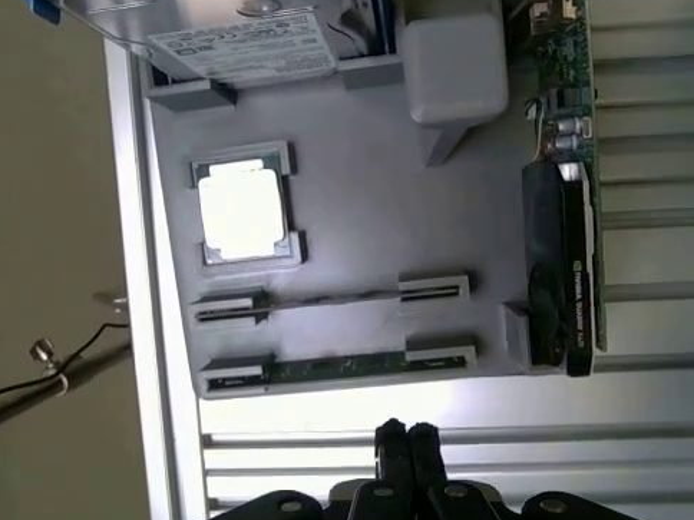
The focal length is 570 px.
Q: What's the length of the vector from the upright graphics card at (x=567, y=241) to the square silver processor at (x=245, y=212)?
[A] 27.0 cm [B] 15.8 cm
A: [B] 15.8 cm
Q: If I drew a straight line from the grey parts tray at (x=349, y=155) to the ram at (x=334, y=366), how long would it be?
[A] 22.5 cm [B] 11.2 cm
A: [B] 11.2 cm
Q: depth of the upright graphics card at (x=567, y=241)
[A] 22.3 cm [B] 13.2 cm [C] 37.6 cm
A: [A] 22.3 cm
